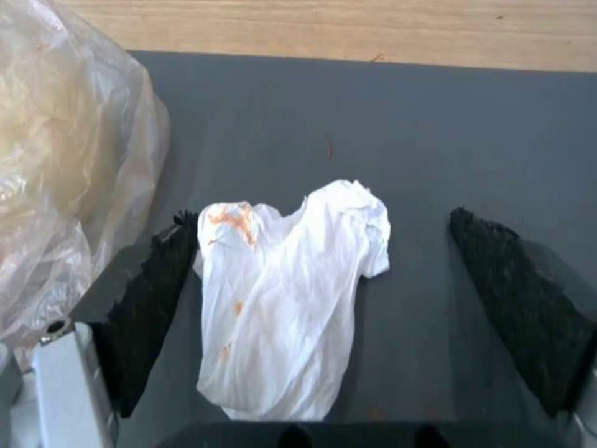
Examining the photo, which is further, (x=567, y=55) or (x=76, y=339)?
(x=567, y=55)

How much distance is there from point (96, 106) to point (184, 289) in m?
0.055

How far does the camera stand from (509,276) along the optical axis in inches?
3.42

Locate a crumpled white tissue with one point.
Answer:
(293,293)

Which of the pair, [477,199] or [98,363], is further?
[477,199]

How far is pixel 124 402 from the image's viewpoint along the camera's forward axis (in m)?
0.074

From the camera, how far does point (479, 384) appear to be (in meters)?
0.099

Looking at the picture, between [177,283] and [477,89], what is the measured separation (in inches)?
5.63

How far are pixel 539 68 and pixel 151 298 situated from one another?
0.637ft

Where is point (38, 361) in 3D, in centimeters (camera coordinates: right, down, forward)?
(-5.5, 2.1, 6.3)

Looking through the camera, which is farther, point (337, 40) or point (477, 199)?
point (337, 40)

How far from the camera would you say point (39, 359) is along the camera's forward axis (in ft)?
0.207

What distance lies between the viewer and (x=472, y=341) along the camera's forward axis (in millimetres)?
104

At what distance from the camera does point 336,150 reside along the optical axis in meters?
0.129

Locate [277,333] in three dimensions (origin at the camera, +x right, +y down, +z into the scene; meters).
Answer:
(-0.006, 0.022, 0.084)

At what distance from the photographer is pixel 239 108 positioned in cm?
13.7

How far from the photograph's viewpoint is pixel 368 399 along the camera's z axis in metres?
0.098

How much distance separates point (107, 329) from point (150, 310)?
0.016m
